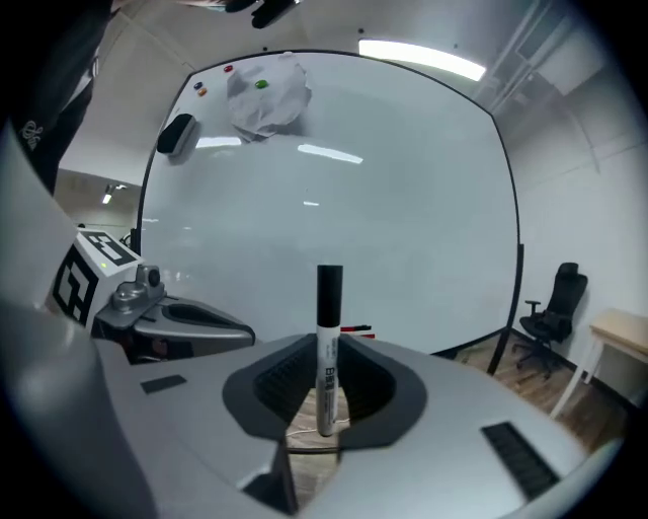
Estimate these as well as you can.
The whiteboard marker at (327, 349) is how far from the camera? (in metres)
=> Around 0.102 m.
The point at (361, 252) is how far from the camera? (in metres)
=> Around 0.283 m.
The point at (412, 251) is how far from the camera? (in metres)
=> Around 0.291 m.
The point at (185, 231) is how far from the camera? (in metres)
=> Around 0.254 m.
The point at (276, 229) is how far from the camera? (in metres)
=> Around 0.270 m.
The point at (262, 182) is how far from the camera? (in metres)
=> Around 0.262 m.
